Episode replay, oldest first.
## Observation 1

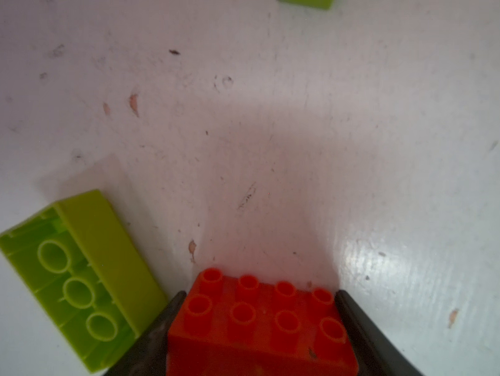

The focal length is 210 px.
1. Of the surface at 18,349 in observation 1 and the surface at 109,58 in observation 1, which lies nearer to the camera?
It's the surface at 109,58 in observation 1.
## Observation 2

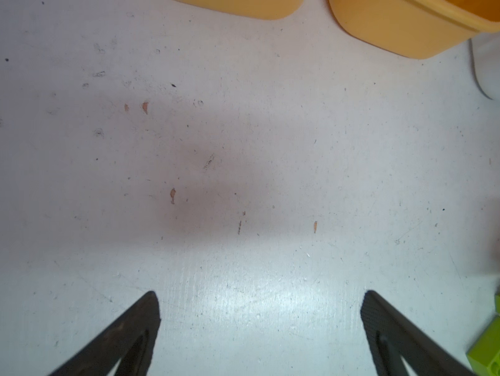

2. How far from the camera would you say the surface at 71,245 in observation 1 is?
It's roughly 0.084 m from the lens.
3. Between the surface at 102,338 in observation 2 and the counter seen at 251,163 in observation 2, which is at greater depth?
The counter seen at 251,163 in observation 2, by depth.
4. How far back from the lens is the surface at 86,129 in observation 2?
The camera is 0.150 m from the surface at 86,129 in observation 2.
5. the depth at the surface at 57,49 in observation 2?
Looks like 0.148 m.
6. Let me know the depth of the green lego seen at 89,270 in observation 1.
The green lego seen at 89,270 in observation 1 sits about 0.087 m away.
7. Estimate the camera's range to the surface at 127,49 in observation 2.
Roughly 0.157 m.
